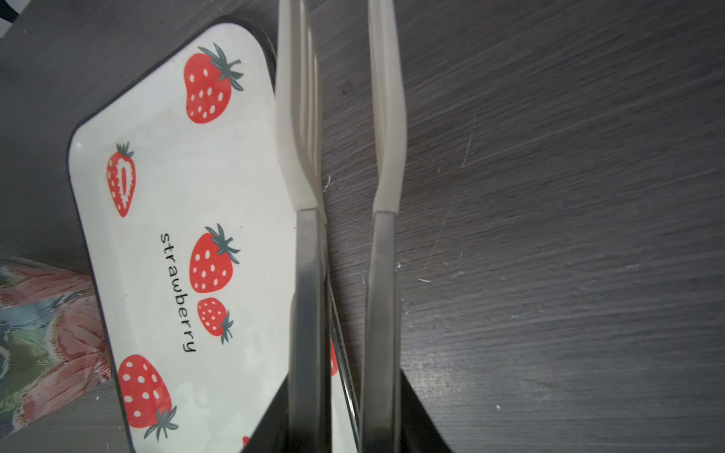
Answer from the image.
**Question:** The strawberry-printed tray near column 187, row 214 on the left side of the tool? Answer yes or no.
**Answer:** yes

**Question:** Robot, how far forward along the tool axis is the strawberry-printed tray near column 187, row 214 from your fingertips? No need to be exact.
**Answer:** ~0.15m

